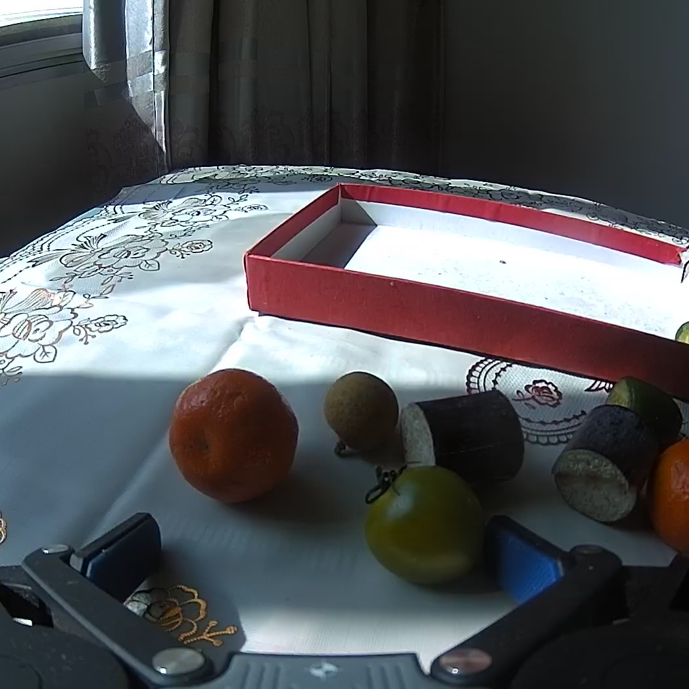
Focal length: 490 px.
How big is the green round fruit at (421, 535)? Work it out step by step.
Physical span ≈ 3.3 cm
Endpoints: (388, 569), (469, 488)
Span in pixels = sqrt((469 - 388)^2 + (569 - 488)^2) = 115 px
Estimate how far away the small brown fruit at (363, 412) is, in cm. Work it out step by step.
Physical span ≈ 2.9 cm
Endpoints: (334, 383), (388, 437)
Span in pixels = sqrt((388 - 334)^2 + (437 - 383)^2) = 76 px
Distance = focal length * physical span / span in pixels = 490 * 2.9 / 76 = 18.7 cm
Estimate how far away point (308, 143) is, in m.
0.820
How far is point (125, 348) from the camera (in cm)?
24.6
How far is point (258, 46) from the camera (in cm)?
63.2
